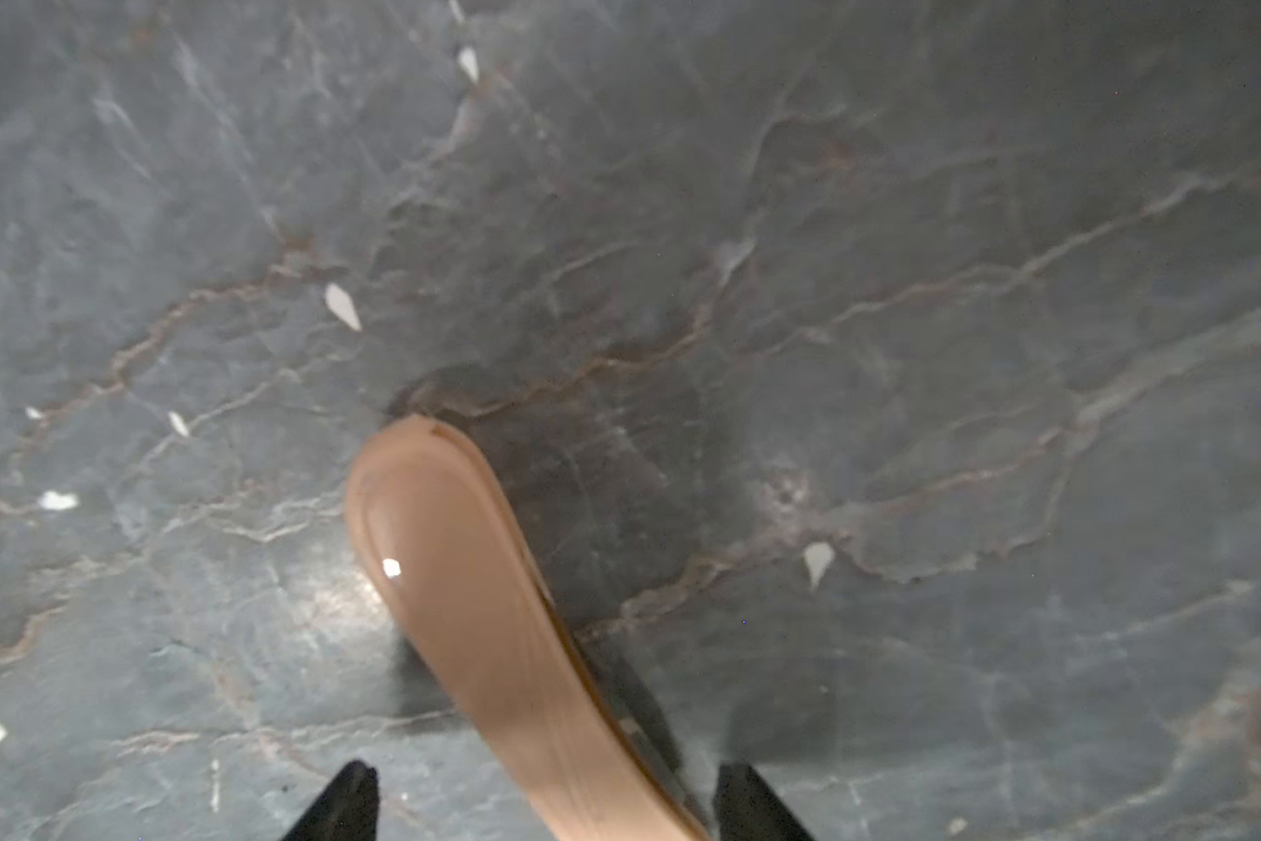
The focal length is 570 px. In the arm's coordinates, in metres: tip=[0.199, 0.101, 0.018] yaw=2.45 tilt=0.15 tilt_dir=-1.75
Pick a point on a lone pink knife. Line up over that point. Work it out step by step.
Lone pink knife: at (503, 650)
Going straight down, the gripper lands at: (558, 787)
Gap right in the picture ≈ -0.008 m
Gap up in the picture ≈ 0.026 m
Picture right, in the arm's axes = (cos(yaw), sin(yaw)) = (cos(2.45), sin(2.45)) = (-0.770, 0.638)
Picture up, in the arm's axes = (-sin(yaw), cos(yaw)) = (-0.638, -0.770)
Move = gap right · picture right + gap up · picture up = -0.008 · (-0.770, 0.638) + 0.026 · (-0.638, -0.770) = (-0.010, -0.025) m
Target = tip + move = (0.199, 0.101) + (-0.010, -0.025) = (0.189, 0.076) m
Distance to move = √((-0.010)² + (-0.025)²) = 0.027 m
Lined up before moving (within 0.02 m)? 0.027 ≥ 0.02, so no
